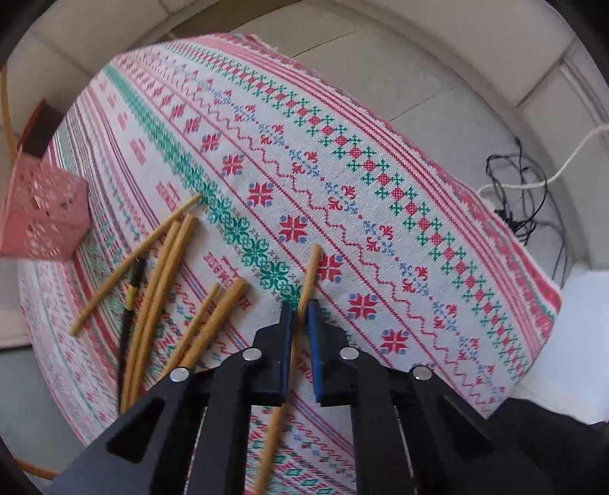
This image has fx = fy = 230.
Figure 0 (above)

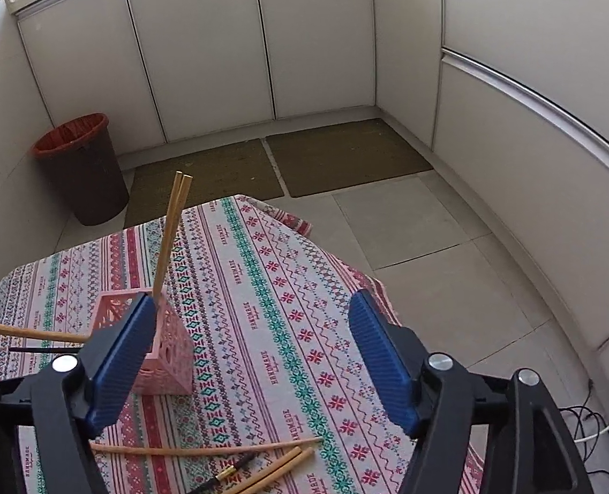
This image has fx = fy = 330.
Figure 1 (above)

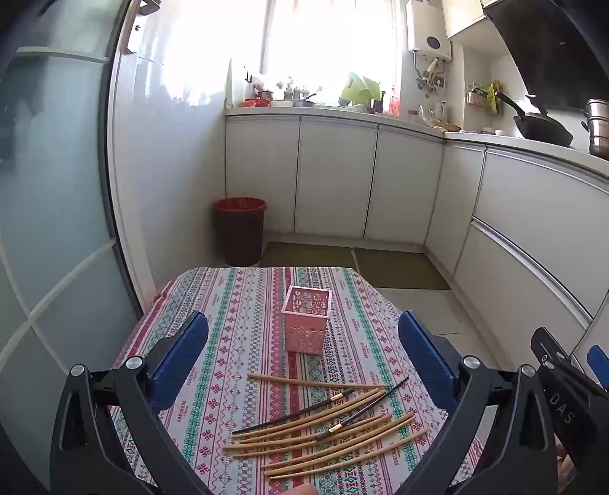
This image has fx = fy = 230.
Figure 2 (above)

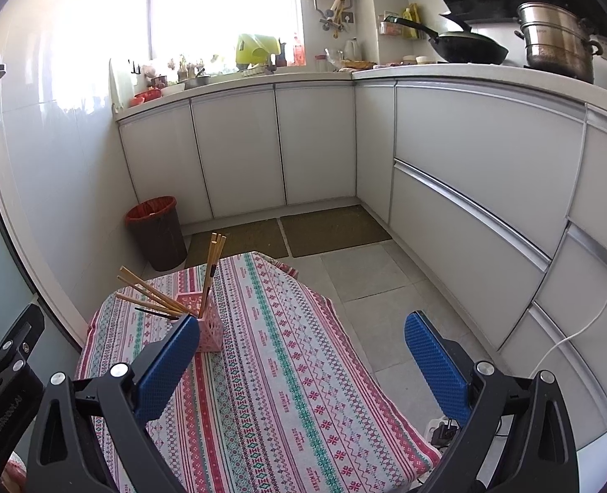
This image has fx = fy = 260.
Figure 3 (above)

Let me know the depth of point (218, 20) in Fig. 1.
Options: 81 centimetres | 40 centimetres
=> 81 centimetres
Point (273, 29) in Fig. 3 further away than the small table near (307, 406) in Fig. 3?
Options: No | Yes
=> Yes
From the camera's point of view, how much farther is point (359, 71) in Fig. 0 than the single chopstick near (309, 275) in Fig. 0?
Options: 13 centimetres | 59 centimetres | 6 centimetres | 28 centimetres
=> 28 centimetres
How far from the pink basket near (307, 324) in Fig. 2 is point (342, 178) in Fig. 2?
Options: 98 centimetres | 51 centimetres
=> 98 centimetres
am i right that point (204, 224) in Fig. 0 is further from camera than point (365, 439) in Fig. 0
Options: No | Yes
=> Yes
